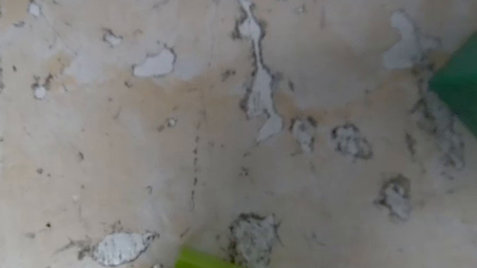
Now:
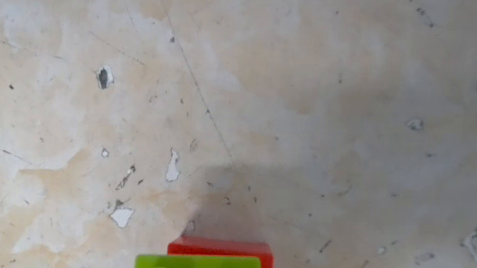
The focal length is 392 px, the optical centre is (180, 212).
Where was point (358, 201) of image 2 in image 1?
out of view
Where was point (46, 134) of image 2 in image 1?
out of view
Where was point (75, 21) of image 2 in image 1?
out of view
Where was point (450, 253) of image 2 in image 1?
out of view
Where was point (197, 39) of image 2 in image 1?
out of view
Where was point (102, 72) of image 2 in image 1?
out of view
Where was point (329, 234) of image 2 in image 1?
out of view
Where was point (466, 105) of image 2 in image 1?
out of view
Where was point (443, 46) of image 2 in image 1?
out of view
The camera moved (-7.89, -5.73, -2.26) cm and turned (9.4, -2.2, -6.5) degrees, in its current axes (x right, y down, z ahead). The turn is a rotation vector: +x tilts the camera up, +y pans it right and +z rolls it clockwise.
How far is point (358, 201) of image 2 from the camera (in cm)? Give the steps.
In image 1: out of view, so can't triangulate
Estimated depth ≈ 12.4 cm
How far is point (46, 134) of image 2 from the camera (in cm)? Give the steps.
In image 1: out of view, so can't triangulate
Estimated depth ≈ 13.9 cm
